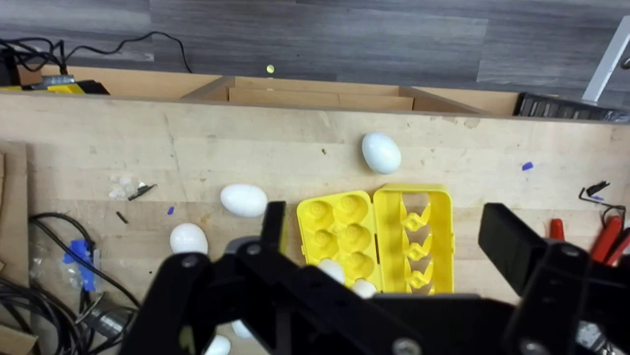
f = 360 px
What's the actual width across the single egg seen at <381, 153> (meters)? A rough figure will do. Something like 0.05 m.
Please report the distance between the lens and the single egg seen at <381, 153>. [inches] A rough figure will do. Looks like 19 in.
